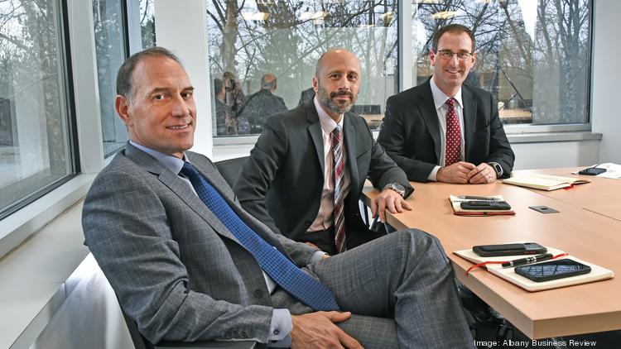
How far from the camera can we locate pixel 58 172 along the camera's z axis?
2.39 meters

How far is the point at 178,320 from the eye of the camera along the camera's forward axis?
126cm

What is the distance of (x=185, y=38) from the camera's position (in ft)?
12.7

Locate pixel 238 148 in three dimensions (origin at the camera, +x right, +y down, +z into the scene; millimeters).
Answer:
(-591, -215, 4523)

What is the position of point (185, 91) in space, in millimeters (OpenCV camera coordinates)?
(-380, -254, 1675)

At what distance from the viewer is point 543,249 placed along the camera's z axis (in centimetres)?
149

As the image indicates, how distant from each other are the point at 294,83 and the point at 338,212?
230 centimetres

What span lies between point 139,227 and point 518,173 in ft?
7.29

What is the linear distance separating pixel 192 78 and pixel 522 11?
2925 millimetres

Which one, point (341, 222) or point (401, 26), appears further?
point (401, 26)

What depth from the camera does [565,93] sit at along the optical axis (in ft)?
16.5

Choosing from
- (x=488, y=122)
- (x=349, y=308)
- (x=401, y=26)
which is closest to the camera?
(x=349, y=308)

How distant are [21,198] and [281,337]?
1.10m

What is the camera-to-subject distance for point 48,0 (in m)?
2.29

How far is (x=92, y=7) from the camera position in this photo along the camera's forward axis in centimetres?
261

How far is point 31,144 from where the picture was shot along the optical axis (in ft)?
6.76

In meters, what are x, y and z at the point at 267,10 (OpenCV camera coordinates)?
(-0.35, -1.34, 4.48)

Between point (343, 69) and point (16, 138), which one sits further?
point (343, 69)

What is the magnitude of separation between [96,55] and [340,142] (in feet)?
4.19

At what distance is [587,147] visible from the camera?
4863mm

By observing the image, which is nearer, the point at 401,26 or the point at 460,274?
the point at 460,274

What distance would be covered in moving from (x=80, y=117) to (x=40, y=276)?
4.44 feet

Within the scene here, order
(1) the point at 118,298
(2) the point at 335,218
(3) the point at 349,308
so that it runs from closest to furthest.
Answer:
(1) the point at 118,298 < (3) the point at 349,308 < (2) the point at 335,218
